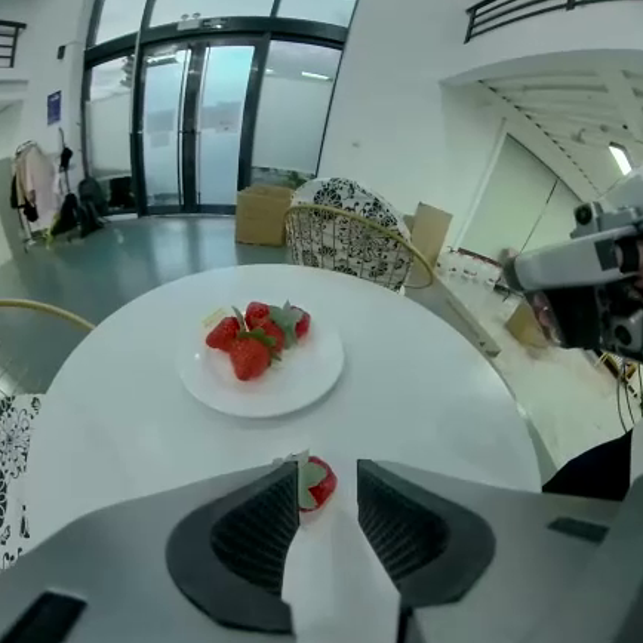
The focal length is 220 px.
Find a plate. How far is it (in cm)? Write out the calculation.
Position in the image: (295, 396)
Opposite edges: (182, 382), (344, 361)
Apparent span = sqrt((344 - 182)^2 + (382 - 361)^2) = 163 px
Actual span ≈ 14.0 cm
Depth = focal length * actual span / apparent span = 220 * 14.0 / 163 = 18.9 cm
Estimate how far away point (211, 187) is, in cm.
244.0
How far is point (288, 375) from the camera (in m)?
0.188
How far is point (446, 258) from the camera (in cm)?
310.6
